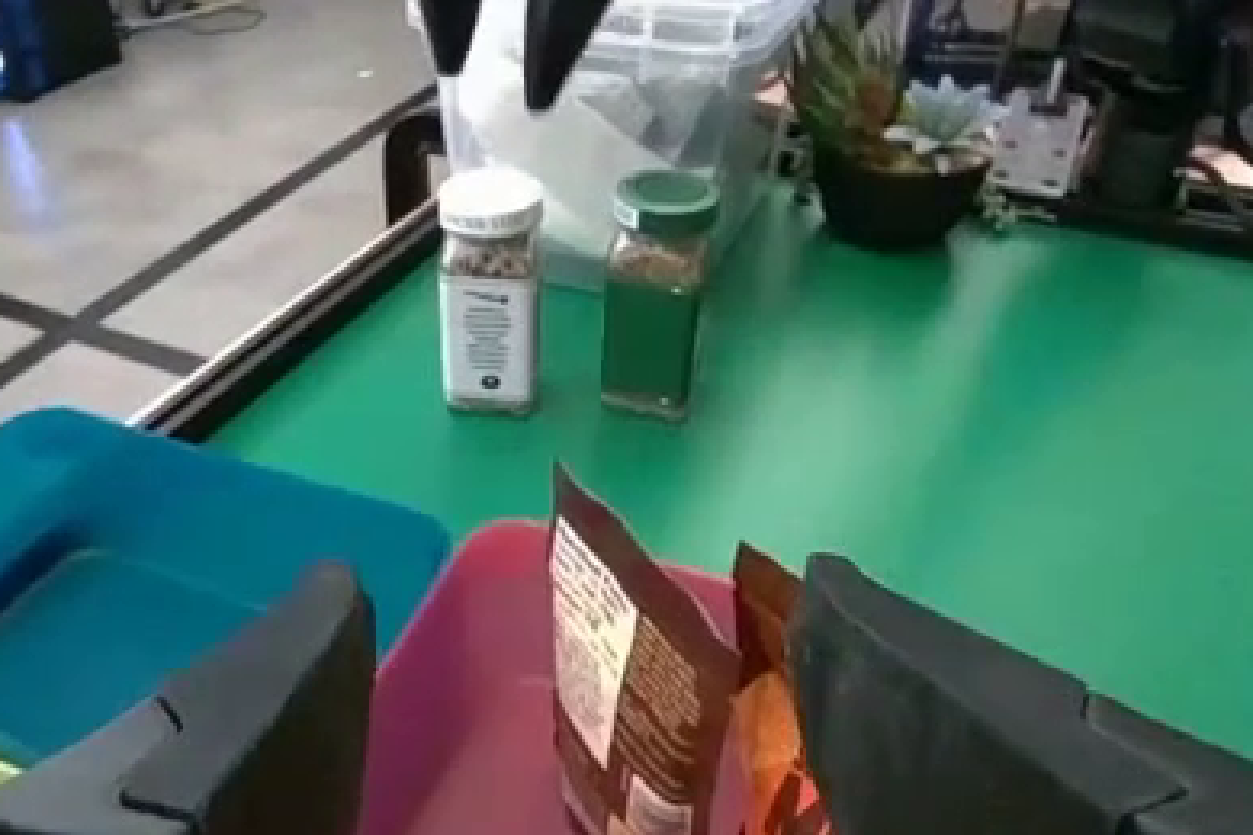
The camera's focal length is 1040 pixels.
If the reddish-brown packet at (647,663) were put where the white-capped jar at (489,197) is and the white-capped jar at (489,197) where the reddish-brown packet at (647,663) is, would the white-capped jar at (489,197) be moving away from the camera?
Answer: No
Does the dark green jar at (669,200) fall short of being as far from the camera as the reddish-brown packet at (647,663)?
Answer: No
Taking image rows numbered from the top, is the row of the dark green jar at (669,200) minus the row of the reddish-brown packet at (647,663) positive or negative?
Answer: Negative
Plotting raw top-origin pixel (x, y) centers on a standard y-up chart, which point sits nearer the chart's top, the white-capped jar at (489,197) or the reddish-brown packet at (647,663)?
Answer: The reddish-brown packet
